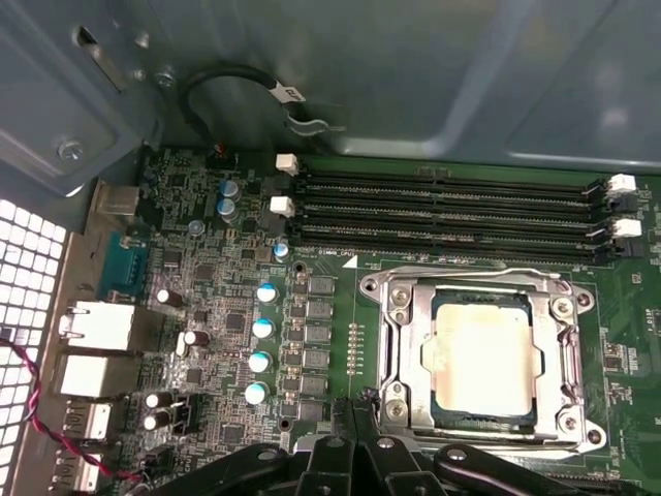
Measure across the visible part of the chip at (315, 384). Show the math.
Actual size ~ 1.1 cm
Edges: (300, 383), (326, 386)
Size in pixels = sqrt((326 - 300)**2 + (386 - 383)**2) = 26 px
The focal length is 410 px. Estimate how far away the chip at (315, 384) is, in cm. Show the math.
Depth = focal length * actual size / size in pixels = 410 * 1.1 / 26 = 17.3 cm
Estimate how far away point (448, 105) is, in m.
0.164
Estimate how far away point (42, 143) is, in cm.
12.0
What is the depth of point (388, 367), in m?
0.172
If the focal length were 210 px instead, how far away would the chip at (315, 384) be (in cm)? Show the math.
Depth = focal length * actual size / size in pixels = 210 * 1.1 / 26 = 8.9 cm
